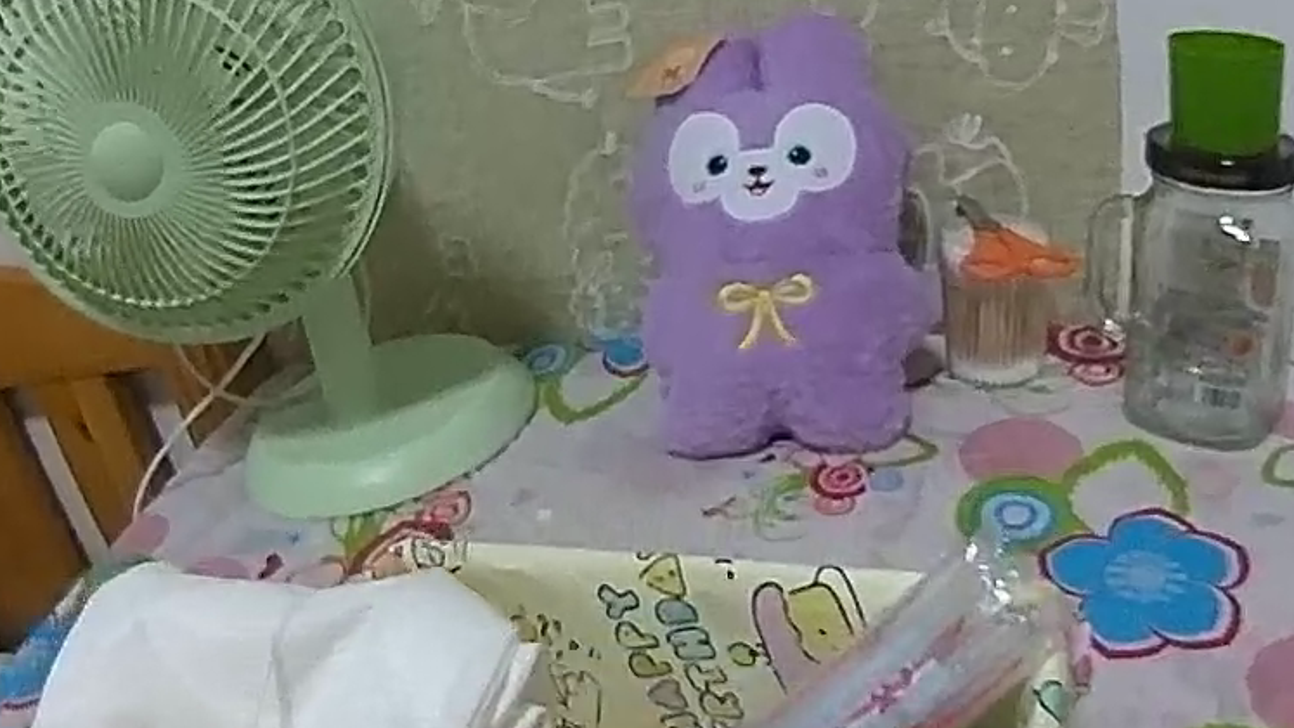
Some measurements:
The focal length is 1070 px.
- How wide should I open the fingers to get around the purple plush bunny at column 790, row 309? Give it in cm. Reply in plain English.
- The purple plush bunny at column 790, row 309: about 12.2 centimeters.
- The purple plush bunny at column 790, row 309 from the green desk fan at column 175, row 75, distance? Give it in cm. Reply in plain English.
- My estimate is 28.6 centimeters.
